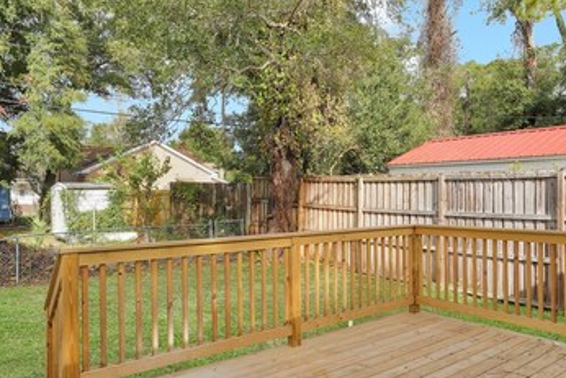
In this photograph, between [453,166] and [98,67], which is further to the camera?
[98,67]

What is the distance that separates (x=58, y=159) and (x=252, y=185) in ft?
25.3

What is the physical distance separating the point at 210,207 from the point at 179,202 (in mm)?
865

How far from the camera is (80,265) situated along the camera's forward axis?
9.51 feet

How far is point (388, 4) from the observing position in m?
8.71

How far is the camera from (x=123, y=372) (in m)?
3.05

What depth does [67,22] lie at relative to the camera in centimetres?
1521

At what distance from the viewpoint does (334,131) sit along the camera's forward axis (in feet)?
28.5

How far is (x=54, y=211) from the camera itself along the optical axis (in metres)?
14.9

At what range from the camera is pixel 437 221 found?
678 cm

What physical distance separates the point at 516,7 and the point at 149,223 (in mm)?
12387

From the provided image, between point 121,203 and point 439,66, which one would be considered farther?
point 439,66

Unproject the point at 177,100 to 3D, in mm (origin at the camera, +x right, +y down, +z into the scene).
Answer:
(-1883, -1622, 9242)

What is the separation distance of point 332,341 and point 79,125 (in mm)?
13852

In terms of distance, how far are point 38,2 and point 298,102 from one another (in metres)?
10.1

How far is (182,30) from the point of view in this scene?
7.76m

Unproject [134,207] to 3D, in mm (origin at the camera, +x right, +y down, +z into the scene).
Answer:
(-3395, 428, 11873)

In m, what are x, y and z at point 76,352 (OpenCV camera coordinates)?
(-1.14, 0.92, 2.87)

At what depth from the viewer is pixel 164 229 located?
34.0 feet

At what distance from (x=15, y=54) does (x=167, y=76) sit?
31.1 feet

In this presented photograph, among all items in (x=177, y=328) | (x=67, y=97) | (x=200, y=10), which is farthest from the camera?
(x=67, y=97)

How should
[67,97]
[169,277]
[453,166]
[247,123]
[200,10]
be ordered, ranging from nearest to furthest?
[169,277], [200,10], [453,166], [247,123], [67,97]
